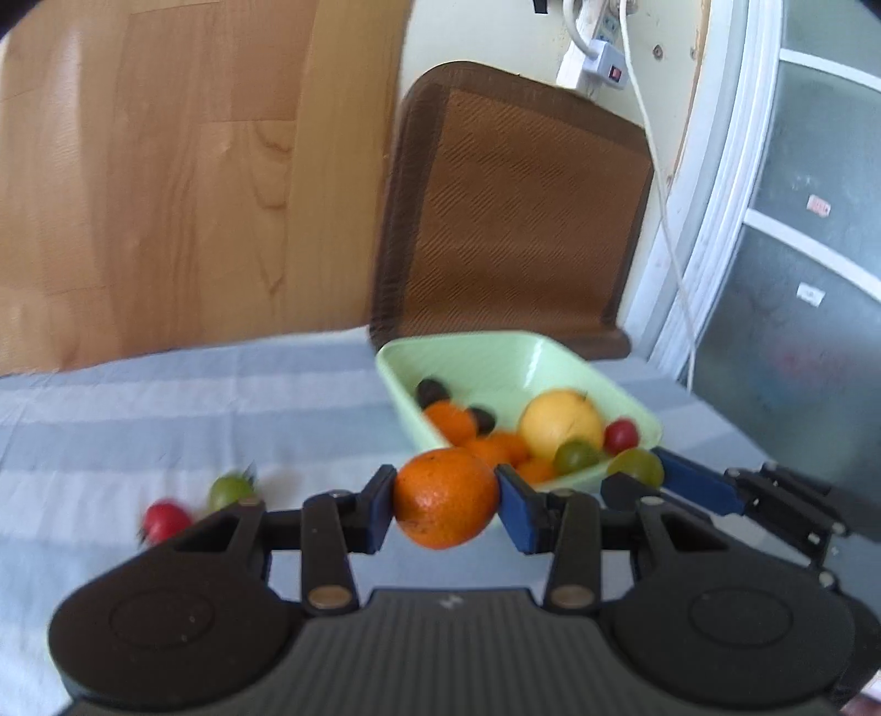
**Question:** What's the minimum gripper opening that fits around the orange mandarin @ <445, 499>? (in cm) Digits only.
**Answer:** 3.5

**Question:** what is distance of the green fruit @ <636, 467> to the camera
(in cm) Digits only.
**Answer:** 17.3

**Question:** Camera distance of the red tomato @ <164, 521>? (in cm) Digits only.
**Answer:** 16.5

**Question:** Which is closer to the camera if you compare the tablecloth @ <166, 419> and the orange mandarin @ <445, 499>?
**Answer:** orange mandarin

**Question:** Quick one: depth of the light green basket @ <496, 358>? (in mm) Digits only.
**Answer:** 368

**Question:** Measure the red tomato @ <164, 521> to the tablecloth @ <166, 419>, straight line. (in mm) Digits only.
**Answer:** 130

